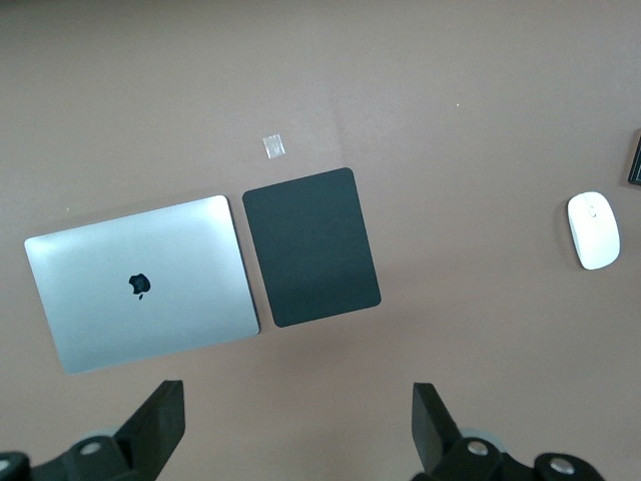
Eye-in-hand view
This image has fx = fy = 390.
Operator: If the white mouse and the laptop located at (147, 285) were moved into a crowded drawer, which would need the smaller clear patch, the laptop or the white mouse?
Robot: the white mouse
Operator: Viewing this image upside down (turned, not mirrored), which side of the laptop is the white mouse on, right or left?
Robot: left
Operator: Taking horizontal pixel position as a number rising toward the right, does the laptop score higher than the white mouse?
Robot: no
